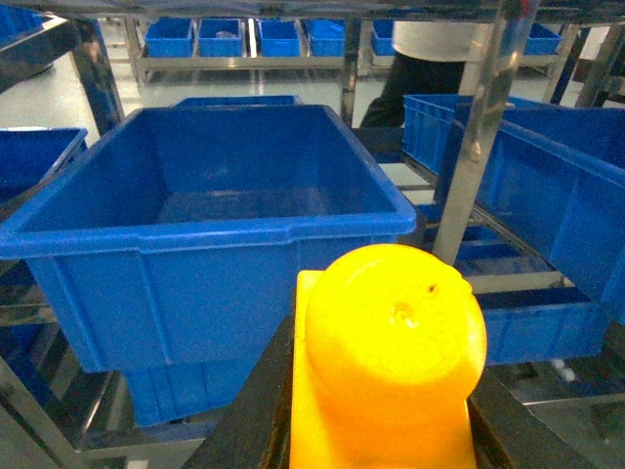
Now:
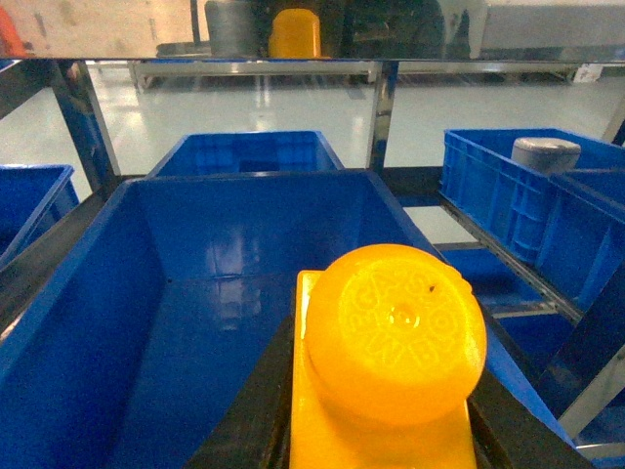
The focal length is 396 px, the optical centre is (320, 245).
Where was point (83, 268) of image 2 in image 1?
[112, 145]
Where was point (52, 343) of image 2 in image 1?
[95, 177]
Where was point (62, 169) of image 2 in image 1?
[78, 131]
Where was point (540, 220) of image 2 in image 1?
hidden
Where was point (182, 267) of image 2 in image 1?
[180, 183]
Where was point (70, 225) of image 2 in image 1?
hidden
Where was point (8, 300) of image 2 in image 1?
hidden
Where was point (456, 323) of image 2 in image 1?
on the gripper
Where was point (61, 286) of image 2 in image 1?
[99, 149]
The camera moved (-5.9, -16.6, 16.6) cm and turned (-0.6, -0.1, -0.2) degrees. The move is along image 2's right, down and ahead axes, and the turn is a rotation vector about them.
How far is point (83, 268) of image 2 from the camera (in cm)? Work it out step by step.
Match in image 1: (112, 145)
Lens distortion: small
Corrected for the turn = (112, 145) rotated by (0.6, 0.1, 0.2) degrees = (113, 140)
Shift in y = 140 - 268 = -128 px
Pixels from centre = 140 - 245 = -105 px
Depth = (focal length × move down - pixels from centre × move ahead) / shift = (396 × (-16.6) - (-105) × 16.6) / (-128) = (-6573.6 - (-1743)) / (-128) = -4830.6 / (-128) = 37.7 cm
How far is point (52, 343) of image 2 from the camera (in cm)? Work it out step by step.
Match in image 1: (95, 177)
Lens distortion: small
Corrected for the turn = (95, 177) rotated by (0.6, 0.1, 0.2) degrees = (96, 172)
Shift in y = 172 - 343 = -171 px
Pixels from centre = 172 - 245 = -73 px
Depth = (focal length × move down - pixels from centre × move ahead) / shift = (396 × (-16.6) - (-73) × 16.6) / (-171) = (-6573.6 - (-1211.8)) / (-171) = -5361.8 / (-171) = 31.4 cm
